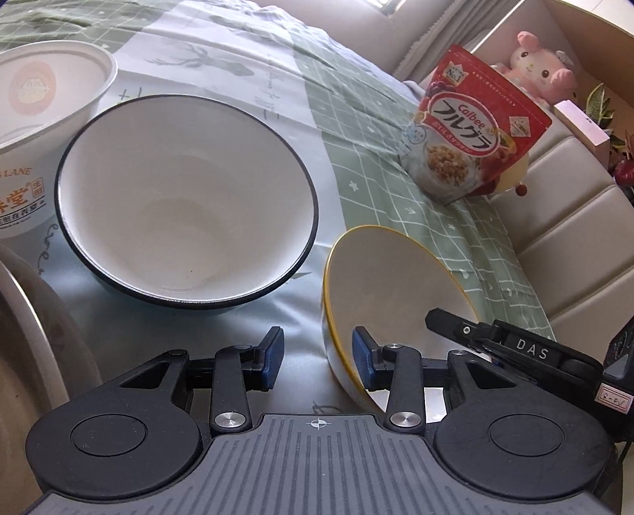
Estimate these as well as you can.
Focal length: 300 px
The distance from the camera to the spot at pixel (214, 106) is 166 mm.
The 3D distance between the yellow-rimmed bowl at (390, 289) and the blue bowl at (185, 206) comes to 154 mm.
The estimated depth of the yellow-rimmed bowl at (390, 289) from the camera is 200 mm.
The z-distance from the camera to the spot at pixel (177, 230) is 181 mm.
